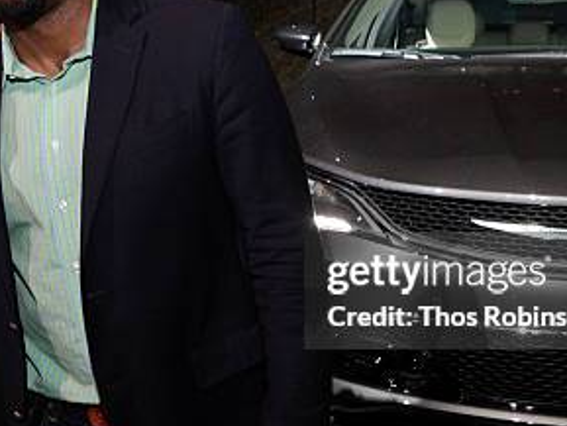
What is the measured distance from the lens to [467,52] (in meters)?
3.74

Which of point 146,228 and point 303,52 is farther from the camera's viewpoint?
point 303,52

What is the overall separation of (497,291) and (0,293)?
150 centimetres

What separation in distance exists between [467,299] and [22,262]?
1444mm

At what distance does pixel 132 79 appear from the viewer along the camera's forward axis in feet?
4.83

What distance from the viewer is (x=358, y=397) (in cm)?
279

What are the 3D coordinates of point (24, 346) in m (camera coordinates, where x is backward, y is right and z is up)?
(-1.58, -0.42, -0.22)

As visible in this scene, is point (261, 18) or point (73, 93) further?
point (261, 18)

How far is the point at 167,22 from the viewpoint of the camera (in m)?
1.52

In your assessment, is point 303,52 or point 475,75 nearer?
point 475,75

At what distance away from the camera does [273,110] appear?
1503 millimetres

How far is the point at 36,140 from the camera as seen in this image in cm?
154

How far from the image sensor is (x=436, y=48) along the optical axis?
382 cm

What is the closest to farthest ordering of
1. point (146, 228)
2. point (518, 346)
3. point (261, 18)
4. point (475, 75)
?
1. point (146, 228)
2. point (518, 346)
3. point (475, 75)
4. point (261, 18)

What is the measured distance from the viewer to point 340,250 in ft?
9.17

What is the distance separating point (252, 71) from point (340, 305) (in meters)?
1.39

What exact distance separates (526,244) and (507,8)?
93.4 inches

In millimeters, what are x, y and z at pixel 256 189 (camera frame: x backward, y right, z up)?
(-1475, -42, 36)

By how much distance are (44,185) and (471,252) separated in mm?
1471

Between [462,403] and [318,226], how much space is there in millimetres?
615

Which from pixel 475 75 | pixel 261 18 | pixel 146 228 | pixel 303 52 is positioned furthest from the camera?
pixel 261 18

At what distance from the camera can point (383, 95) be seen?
3250 millimetres

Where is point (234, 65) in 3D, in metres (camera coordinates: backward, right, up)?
(-1.47, -0.07, 0.22)
